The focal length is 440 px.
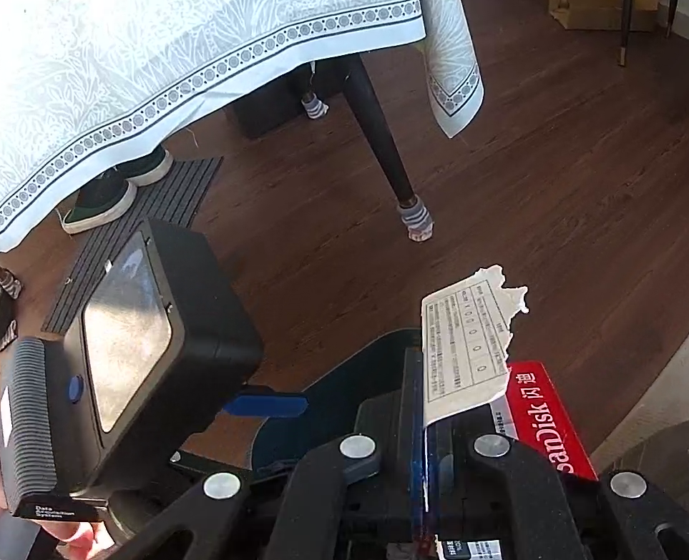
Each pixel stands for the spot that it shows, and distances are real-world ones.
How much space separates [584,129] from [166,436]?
107.8 centimetres

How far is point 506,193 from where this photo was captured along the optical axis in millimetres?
841

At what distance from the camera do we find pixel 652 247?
678 millimetres

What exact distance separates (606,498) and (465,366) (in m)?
0.049

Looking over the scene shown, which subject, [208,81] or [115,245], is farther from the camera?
[115,245]

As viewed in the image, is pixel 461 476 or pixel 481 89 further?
pixel 481 89

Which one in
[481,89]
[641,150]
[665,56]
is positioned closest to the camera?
[481,89]

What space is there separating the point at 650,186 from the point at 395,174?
567 millimetres

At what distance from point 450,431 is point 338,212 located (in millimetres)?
842

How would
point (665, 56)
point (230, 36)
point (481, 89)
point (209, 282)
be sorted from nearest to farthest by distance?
point (209, 282), point (230, 36), point (481, 89), point (665, 56)

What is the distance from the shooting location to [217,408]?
13.4cm

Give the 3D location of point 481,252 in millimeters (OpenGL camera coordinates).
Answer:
(250, 50, -774)

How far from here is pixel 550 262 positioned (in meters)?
0.723

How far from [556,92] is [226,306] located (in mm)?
1171

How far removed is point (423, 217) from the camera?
789mm

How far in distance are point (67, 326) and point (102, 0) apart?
2.834 ft

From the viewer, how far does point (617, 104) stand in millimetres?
927

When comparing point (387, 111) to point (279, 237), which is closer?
point (279, 237)

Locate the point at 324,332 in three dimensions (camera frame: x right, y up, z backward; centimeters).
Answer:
(-3.6, -9.0, -75.8)

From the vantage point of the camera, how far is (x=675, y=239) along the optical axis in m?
0.672

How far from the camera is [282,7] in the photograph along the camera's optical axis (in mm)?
375

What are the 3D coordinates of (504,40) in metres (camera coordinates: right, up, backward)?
(0.502, 0.791, -1.221)

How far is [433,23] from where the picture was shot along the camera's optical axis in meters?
0.423
